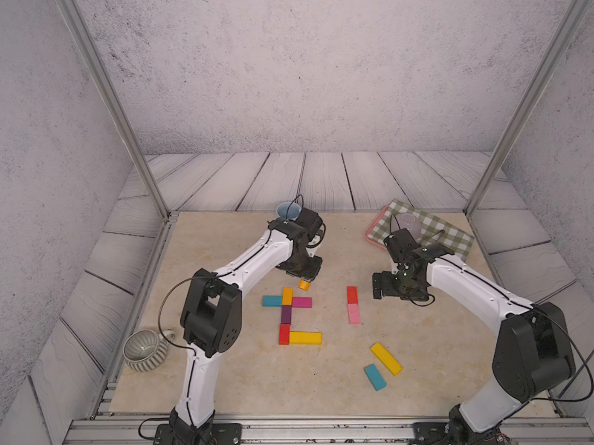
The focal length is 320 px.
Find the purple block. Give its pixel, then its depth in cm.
(286, 309), 96.2 cm
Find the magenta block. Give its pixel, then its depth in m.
(298, 302), 0.984 m
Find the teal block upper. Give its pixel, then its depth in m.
(268, 300), 0.981 m
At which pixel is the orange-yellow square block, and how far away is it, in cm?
(287, 291), 100.5 cm
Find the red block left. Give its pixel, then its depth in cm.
(284, 329), 93.3 cm
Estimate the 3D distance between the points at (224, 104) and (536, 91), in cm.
88.1
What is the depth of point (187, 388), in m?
0.61
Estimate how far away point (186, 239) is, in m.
1.16
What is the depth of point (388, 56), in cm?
85.8
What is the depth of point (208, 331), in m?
0.54
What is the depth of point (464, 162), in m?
1.11
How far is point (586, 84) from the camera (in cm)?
76.0
